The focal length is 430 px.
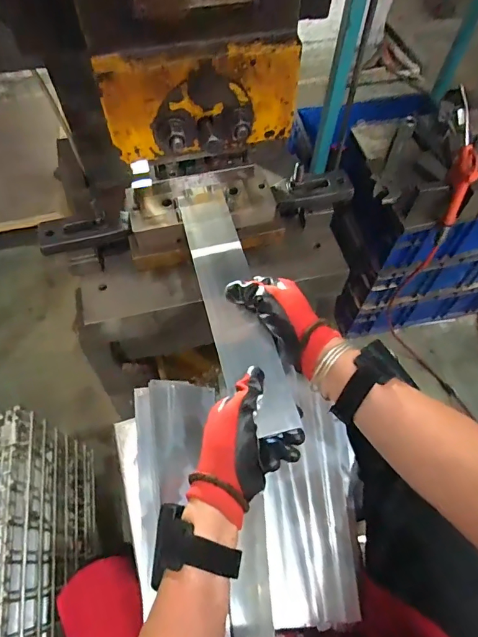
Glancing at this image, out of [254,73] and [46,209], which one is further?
[46,209]

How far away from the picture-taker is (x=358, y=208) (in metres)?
1.018

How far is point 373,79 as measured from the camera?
6.442ft

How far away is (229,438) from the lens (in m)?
0.375

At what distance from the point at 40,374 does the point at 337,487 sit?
3.147ft

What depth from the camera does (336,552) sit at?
0.539 metres

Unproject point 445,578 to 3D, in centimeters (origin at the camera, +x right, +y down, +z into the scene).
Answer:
(22.7, 28.6, 47.2)

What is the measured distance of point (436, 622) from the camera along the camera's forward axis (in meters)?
0.442

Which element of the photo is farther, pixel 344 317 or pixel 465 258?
pixel 344 317

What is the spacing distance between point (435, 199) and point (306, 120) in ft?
2.177

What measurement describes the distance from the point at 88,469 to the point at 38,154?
915 mm

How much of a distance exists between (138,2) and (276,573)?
1.954 ft

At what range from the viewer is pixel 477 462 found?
33.2 cm

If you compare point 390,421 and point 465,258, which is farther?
point 465,258

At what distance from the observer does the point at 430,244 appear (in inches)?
36.46

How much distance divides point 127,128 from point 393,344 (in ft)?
3.484

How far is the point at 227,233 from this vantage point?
54.0 cm

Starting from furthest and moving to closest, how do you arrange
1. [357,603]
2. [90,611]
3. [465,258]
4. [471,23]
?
[471,23], [465,258], [90,611], [357,603]

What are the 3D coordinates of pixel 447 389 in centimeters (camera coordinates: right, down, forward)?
(60.2, 20.5, 123.6)

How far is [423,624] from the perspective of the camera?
1.456ft

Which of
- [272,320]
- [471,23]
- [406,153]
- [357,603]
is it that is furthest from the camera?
[471,23]

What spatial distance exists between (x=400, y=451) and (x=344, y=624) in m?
0.267

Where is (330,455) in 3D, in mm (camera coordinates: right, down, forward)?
(128, 191, 599)
